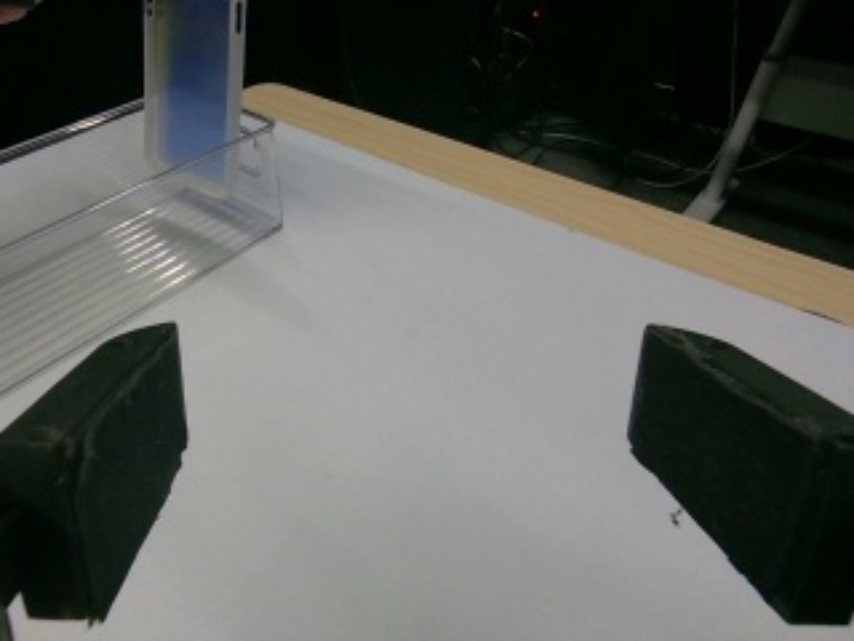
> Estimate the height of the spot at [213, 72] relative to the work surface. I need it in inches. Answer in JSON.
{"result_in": 3.8}
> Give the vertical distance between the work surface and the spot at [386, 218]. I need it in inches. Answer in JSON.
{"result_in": 0.0}
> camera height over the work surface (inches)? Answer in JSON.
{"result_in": 8.6}
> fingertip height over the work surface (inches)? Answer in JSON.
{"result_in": 5.4}
